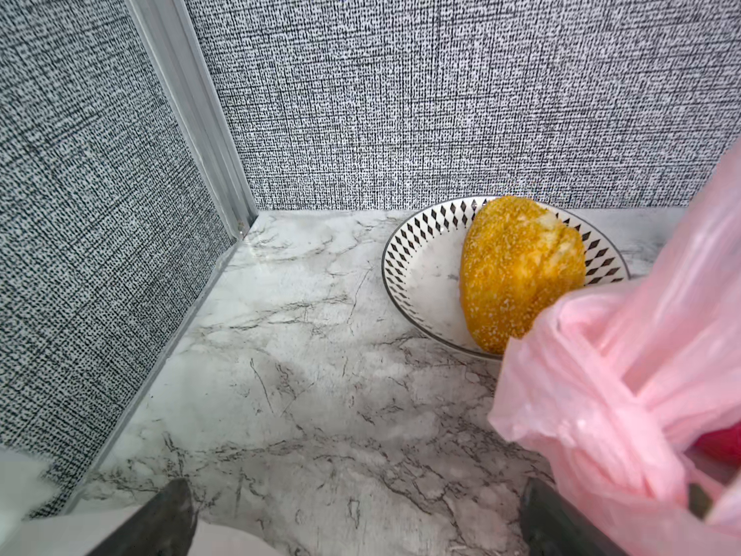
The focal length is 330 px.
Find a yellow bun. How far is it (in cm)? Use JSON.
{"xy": [518, 268], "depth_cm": 24.0}
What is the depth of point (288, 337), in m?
0.31
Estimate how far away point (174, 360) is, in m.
0.31
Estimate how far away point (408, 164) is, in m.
0.43
